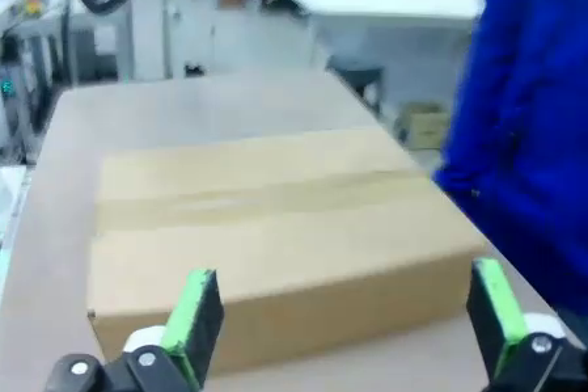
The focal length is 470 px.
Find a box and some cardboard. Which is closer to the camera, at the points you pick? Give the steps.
Box: pixel (422, 125), depth ≈ 262.1 cm
Cardboard: pixel (329, 236), depth ≈ 40.8 cm
Comparison: 40.8 < 262.1
Answer: cardboard
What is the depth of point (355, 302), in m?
0.39
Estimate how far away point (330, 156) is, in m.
0.53
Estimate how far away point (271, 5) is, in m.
4.86
